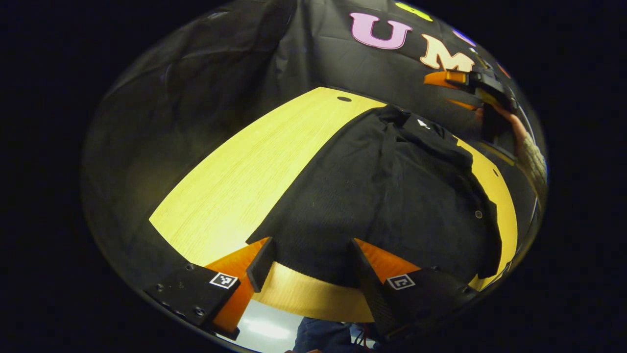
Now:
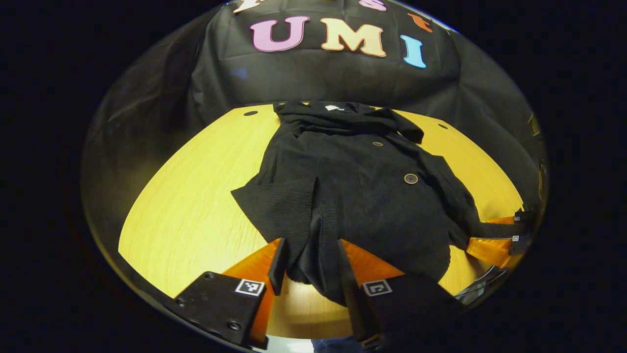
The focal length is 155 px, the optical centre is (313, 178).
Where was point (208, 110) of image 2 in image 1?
[287, 79]
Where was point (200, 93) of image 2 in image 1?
[283, 61]
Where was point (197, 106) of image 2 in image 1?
[277, 72]
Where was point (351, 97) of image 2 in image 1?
[429, 114]
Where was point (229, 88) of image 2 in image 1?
[317, 65]
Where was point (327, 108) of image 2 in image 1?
[418, 122]
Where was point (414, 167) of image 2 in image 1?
[475, 205]
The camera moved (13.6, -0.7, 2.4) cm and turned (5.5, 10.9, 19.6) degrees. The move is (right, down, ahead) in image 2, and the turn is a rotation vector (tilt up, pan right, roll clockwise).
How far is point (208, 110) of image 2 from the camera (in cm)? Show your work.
In image 1: (287, 79)
Lens distortion: too large to triangulate
Depth by eye ≈ 64.0 cm
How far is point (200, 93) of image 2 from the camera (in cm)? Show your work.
In image 1: (283, 61)
Lens distortion: too large to triangulate
Depth by eye ≈ 54.7 cm
